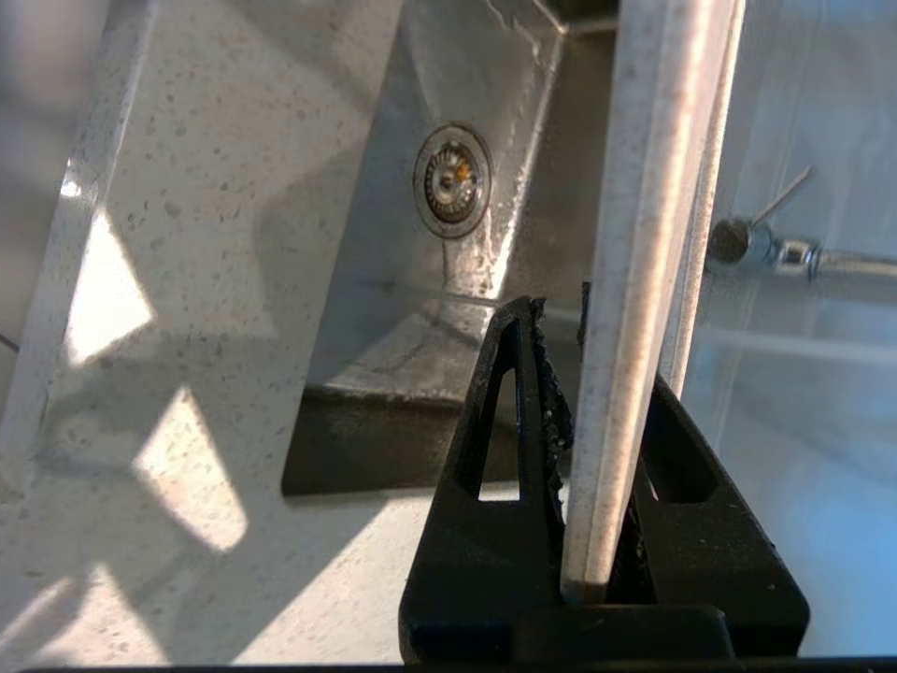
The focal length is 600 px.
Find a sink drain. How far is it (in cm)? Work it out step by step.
Pixel: (453, 162)
Opposite edges: (451, 124), (451, 237)
Span in pixels = 237 - 124 = 113 px
True span ≈ 11.5 cm
Distance from the camera = focal length * true span / span in pixels = 600 * 11.5 / 113 = 61.1 cm
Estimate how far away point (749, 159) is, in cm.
65.2
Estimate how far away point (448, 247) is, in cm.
64.4
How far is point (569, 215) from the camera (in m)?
0.683
